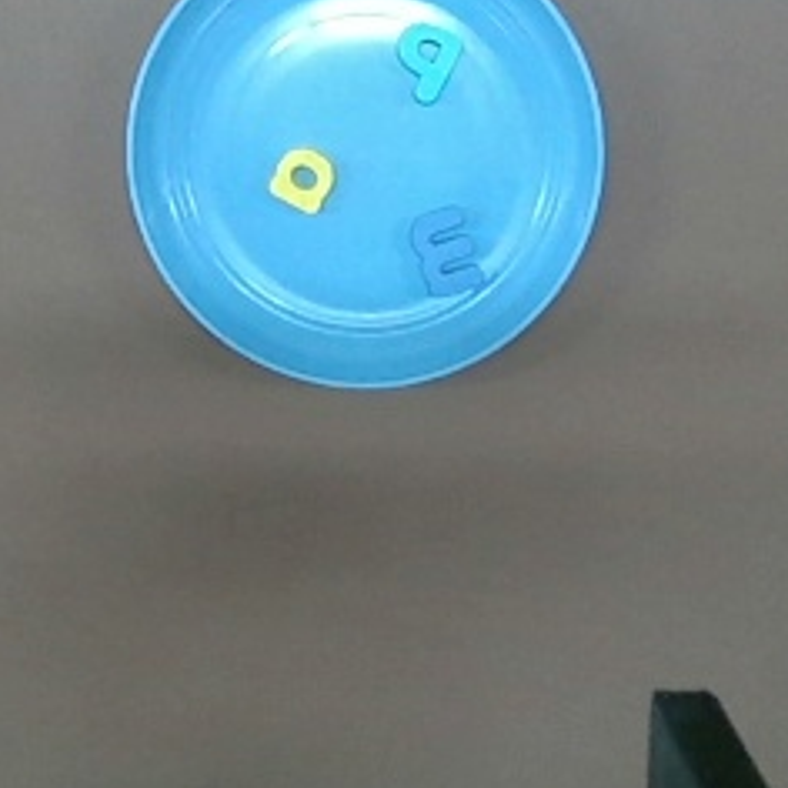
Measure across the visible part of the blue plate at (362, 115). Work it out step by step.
Real size ≈ 19.9 cm
Opposite edges: (128, 150), (602, 150)
Size in pixels = 602 - 128 = 474 px
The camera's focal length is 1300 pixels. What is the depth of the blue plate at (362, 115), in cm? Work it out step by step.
Distance from the camera = focal length · real size / size in pixels = 1300 · 19.9 / 474 = 54.6 cm
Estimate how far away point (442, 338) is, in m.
0.562
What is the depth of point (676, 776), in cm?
13.6
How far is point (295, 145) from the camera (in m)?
0.558
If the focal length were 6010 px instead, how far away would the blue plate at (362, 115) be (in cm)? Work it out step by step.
Distance from the camera = focal length · real size / size in pixels = 6010 · 19.9 / 474 = 252.3 cm
